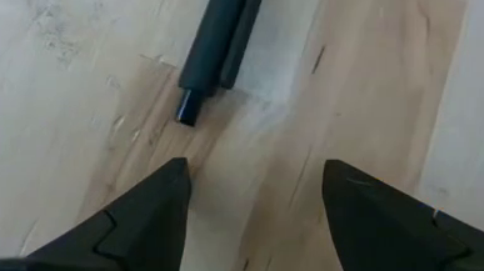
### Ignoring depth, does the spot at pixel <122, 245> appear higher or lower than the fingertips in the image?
lower

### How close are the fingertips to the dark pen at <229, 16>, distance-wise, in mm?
44

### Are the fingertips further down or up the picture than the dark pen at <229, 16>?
down

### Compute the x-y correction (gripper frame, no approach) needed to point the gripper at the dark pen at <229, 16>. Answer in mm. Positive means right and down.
[-8, -41]

